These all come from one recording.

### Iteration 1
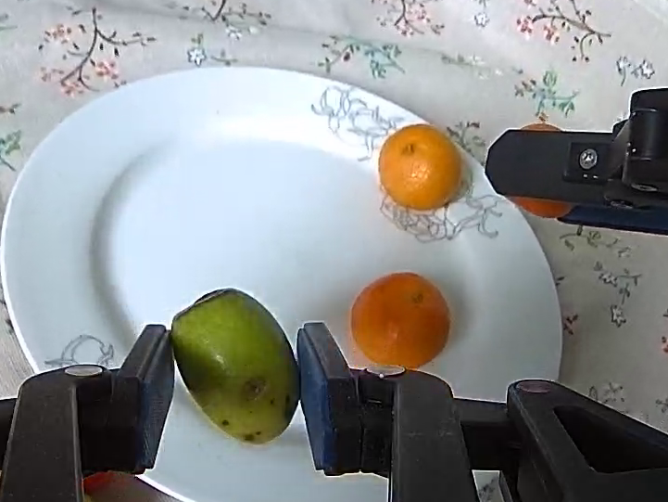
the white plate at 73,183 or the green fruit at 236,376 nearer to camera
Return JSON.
{"result": "green fruit"}


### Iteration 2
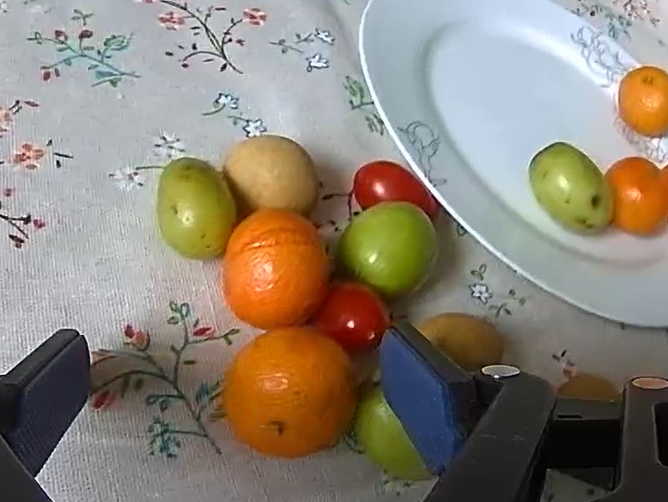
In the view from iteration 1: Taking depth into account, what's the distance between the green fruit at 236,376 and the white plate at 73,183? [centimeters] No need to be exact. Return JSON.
{"result_cm": 13}

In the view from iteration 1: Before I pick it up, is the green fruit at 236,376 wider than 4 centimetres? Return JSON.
{"result": false}

